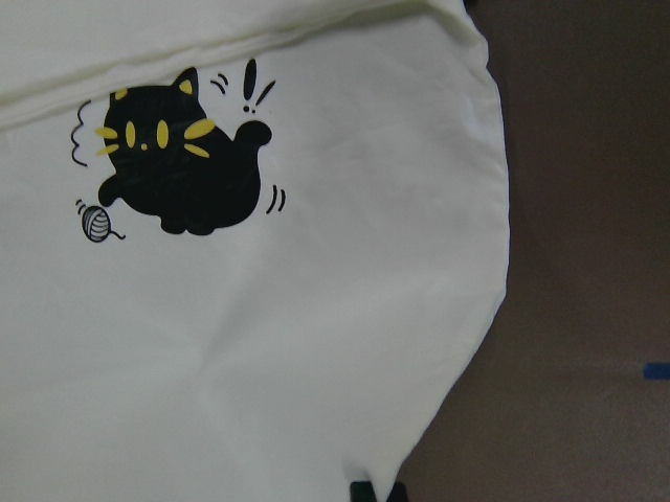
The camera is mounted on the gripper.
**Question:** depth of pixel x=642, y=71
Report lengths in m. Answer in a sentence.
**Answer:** Pixel x=642, y=71 has a depth from the camera of 0.266 m.

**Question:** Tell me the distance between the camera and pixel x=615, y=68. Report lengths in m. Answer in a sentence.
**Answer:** From the look of it, pixel x=615, y=68 is 0.270 m from the camera.

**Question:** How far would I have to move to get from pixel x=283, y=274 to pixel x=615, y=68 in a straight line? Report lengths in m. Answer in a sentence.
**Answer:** Pixel x=283, y=274 and pixel x=615, y=68 sit about 0.233 m from each other.

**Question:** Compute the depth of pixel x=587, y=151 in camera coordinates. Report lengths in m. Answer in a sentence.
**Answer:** Pixel x=587, y=151 sits 0.280 m from the camera.

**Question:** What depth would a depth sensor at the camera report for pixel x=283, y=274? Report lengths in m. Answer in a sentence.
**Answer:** The image puts pixel x=283, y=274 at a depth of 0.329 m.

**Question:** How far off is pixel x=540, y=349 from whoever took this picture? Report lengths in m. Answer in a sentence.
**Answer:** The camera sees pixel x=540, y=349 at a depth of 0.302 m.

